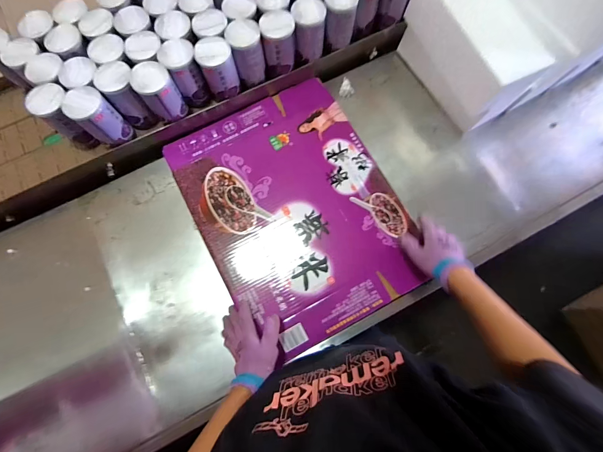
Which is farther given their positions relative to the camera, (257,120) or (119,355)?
(257,120)

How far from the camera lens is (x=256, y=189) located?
60.2 centimetres

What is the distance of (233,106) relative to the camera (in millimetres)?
649

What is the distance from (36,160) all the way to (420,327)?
4.153 ft

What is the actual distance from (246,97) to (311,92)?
142mm

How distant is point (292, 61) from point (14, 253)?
2.176ft

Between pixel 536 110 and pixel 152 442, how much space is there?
39.39 inches

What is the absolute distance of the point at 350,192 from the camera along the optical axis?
1.961ft

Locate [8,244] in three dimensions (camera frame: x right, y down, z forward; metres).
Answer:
(-0.568, 0.036, 0.577)

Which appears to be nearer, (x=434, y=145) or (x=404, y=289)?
(x=404, y=289)

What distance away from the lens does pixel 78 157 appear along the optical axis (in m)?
0.594

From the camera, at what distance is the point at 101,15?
1.809 ft

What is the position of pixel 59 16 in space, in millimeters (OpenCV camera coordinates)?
(-447, -388, 550)

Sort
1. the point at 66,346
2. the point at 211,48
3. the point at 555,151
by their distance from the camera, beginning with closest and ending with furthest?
the point at 211,48
the point at 66,346
the point at 555,151

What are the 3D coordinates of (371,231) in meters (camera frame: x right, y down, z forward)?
(0.136, 0.010, 0.580)

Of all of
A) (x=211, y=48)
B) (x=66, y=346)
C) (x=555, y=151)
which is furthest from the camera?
(x=555, y=151)

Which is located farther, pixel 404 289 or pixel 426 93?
pixel 426 93

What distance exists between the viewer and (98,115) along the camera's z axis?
20.38 inches

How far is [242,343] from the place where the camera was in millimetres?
472

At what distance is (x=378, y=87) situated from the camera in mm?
687

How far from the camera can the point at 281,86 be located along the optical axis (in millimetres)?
690

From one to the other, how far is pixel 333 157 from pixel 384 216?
0.160m

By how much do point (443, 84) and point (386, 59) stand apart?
0.542ft
